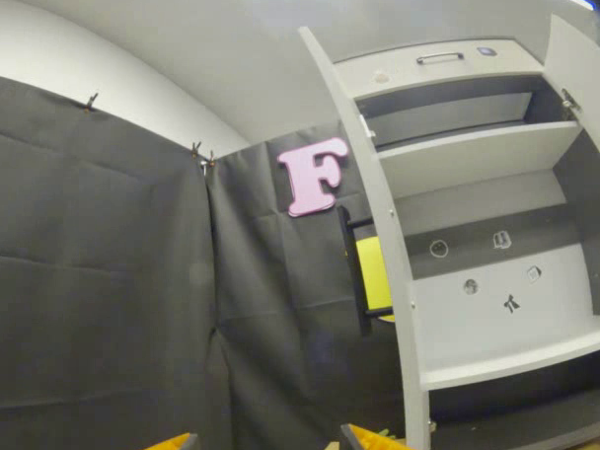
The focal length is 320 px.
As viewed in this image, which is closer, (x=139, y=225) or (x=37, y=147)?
(x=37, y=147)

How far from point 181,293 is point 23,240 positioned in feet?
1.90

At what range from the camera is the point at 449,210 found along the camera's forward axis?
74.1 centimetres

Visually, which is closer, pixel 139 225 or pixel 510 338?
pixel 510 338

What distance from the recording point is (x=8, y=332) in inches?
17.92

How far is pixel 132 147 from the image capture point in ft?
3.62

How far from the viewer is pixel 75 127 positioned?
85.4 centimetres

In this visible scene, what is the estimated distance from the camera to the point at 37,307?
0.56m

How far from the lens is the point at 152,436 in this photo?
64.4 centimetres

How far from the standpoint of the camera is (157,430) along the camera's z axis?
0.67 metres

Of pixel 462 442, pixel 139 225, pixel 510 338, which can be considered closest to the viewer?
pixel 462 442

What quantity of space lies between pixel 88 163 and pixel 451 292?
1.16m

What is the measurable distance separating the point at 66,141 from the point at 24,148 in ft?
0.56

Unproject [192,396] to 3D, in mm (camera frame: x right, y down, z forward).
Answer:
(-345, 627, 843)

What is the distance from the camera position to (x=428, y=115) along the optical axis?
2.357ft

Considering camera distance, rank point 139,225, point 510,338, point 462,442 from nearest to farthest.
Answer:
point 462,442 → point 510,338 → point 139,225

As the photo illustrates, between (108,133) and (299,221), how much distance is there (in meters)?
0.81

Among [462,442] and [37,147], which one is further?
[37,147]

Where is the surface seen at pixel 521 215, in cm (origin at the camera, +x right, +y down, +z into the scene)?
(56.6, -5.6, 66.6)

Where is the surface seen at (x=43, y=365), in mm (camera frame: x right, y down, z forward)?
(-617, 356, 500)

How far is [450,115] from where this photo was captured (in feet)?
2.32

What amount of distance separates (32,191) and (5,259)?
0.24 metres

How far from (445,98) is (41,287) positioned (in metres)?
1.13
